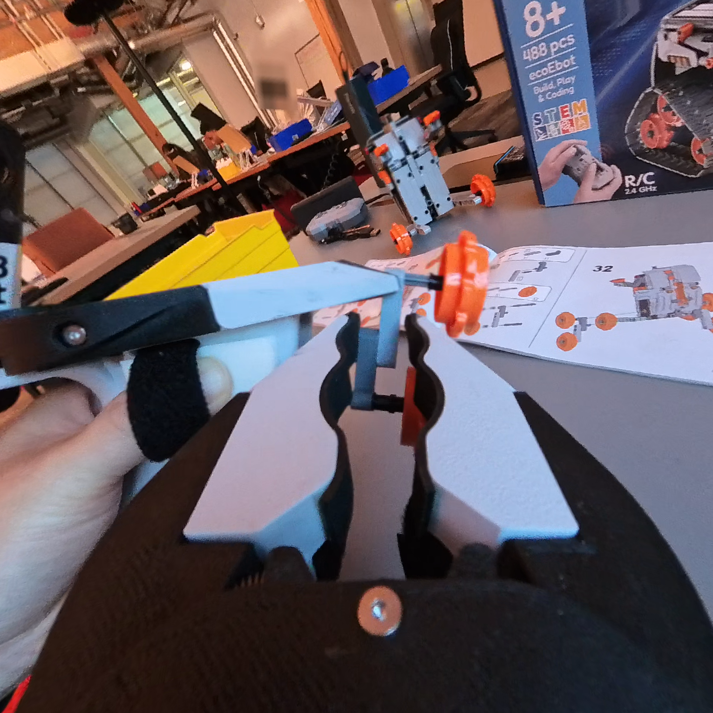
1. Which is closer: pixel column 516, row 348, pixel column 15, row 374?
The nearer to the camera, of pixel column 516, row 348 and pixel column 15, row 374, is pixel column 15, row 374.
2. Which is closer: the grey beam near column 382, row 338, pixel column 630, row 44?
The nearer to the camera, of the grey beam near column 382, row 338 and pixel column 630, row 44, is the grey beam near column 382, row 338.
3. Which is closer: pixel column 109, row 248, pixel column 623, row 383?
The nearer to the camera, of pixel column 109, row 248 and pixel column 623, row 383, is pixel column 623, row 383.
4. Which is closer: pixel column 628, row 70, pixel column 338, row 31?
The nearer to the camera, of pixel column 628, row 70 and pixel column 338, row 31, is pixel column 628, row 70.
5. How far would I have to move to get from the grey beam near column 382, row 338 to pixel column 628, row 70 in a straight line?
The Euclidean distance from the grey beam near column 382, row 338 to pixel column 628, row 70 measures 296 mm.
